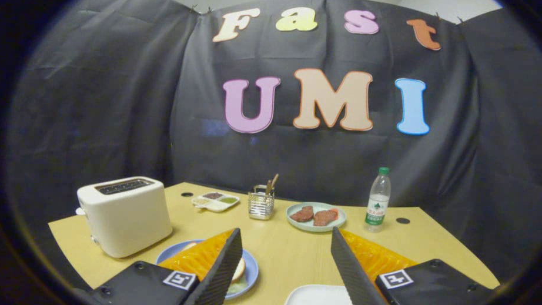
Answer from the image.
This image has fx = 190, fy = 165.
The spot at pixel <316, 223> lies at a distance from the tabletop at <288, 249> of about 15.5 centimetres.
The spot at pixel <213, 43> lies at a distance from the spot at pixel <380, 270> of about 126.7 centimetres.
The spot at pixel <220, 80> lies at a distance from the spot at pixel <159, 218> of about 83.7 centimetres.
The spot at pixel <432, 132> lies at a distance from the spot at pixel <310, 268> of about 80.8 centimetres.
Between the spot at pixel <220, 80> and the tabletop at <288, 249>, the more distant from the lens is the spot at pixel <220, 80>.
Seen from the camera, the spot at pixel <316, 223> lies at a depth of 53.8 centimetres.
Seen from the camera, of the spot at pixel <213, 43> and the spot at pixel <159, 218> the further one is the spot at pixel <213, 43>.
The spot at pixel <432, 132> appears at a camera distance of 63.7 centimetres.
